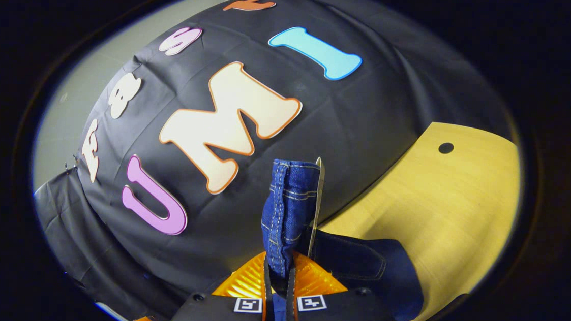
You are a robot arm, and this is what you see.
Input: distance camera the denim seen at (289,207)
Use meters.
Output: 0.098 m.
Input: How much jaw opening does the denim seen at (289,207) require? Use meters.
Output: 0.033 m.
